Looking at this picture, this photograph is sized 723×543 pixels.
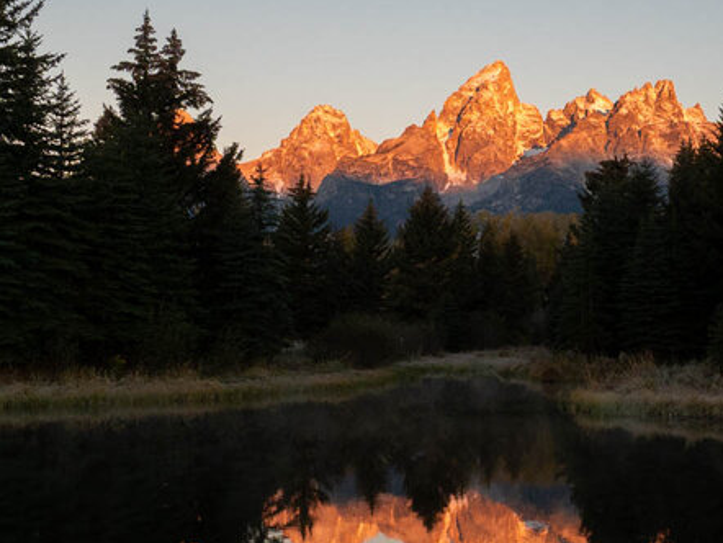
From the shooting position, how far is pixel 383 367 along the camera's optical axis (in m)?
67.8

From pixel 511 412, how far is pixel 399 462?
15979mm

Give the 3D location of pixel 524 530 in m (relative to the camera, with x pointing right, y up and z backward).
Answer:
(2.57, -4.10, -16.37)

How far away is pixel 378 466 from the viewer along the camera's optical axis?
24518 millimetres

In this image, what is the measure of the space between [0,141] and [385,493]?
2820 centimetres

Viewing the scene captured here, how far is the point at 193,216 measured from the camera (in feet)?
190

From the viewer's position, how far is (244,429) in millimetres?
32641

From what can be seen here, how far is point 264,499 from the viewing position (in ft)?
62.2

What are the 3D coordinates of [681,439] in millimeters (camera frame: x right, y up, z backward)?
(9053, -4751, -29324)

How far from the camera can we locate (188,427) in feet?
106

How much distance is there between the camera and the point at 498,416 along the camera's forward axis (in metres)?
39.2

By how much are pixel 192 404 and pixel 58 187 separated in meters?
10.6

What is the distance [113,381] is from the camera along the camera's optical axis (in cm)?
4174

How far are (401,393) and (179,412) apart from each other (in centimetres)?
1858

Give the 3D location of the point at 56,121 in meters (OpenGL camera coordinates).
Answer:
(-12.62, 6.09, -45.91)

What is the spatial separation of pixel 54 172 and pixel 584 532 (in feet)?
113

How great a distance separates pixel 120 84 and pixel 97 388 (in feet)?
66.7

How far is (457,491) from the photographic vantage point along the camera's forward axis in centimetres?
2069
